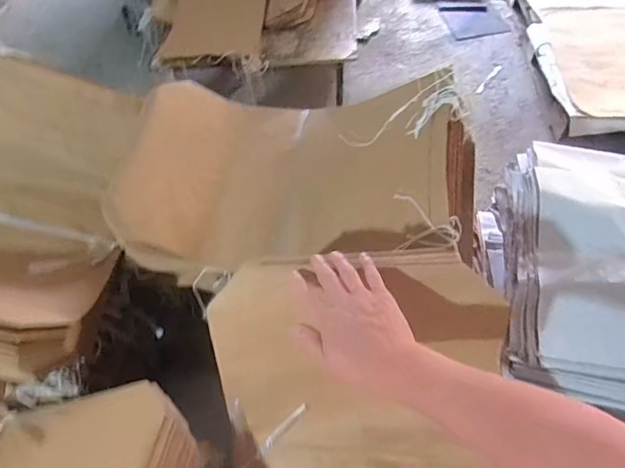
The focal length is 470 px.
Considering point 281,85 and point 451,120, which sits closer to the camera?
point 451,120

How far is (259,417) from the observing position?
26.29 inches

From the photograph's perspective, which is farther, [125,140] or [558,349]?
[125,140]

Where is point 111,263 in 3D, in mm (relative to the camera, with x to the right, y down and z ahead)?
(-394, 57, 931)

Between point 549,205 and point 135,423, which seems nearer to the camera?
point 135,423

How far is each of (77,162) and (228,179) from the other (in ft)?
1.035

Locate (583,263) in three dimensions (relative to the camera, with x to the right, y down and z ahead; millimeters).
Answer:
(456, 49, 799)

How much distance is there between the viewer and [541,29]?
7.825 feet

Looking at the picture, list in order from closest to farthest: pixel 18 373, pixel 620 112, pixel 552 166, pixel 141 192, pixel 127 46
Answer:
pixel 18 373
pixel 141 192
pixel 552 166
pixel 620 112
pixel 127 46

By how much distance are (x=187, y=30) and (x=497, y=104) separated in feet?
4.544

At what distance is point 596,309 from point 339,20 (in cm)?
158.2

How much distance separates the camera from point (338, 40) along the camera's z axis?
186.2 centimetres

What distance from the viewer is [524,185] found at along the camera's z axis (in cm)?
90.9

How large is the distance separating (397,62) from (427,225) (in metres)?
1.870

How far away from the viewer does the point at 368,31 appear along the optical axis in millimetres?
2563

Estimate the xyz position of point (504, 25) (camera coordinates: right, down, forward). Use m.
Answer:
(1.023, -1.107, 2.523)

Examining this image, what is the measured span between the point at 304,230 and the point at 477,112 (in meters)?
1.573

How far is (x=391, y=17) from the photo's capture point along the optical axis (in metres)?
2.640

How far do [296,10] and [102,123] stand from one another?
1.253 meters

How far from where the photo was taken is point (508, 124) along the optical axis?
2.127m

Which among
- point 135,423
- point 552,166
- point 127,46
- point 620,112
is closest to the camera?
point 135,423

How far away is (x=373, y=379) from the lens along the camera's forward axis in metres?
0.442

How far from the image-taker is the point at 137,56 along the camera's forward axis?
91.03 inches
